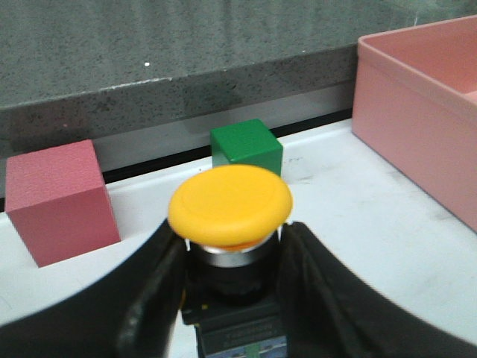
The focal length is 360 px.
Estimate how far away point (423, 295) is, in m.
0.25
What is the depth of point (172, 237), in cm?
10.0
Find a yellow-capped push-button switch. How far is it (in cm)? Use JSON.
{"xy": [231, 205], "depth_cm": 10.4}
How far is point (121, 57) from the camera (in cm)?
33.2
